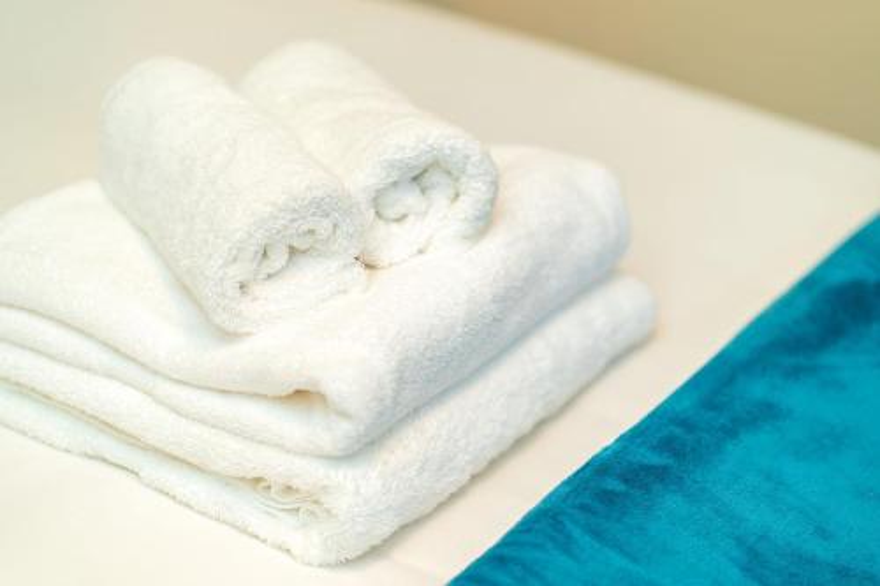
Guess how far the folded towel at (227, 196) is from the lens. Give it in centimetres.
Looks like 101.7 cm.
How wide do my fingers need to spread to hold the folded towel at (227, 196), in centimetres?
That'd be about 8.9 cm.
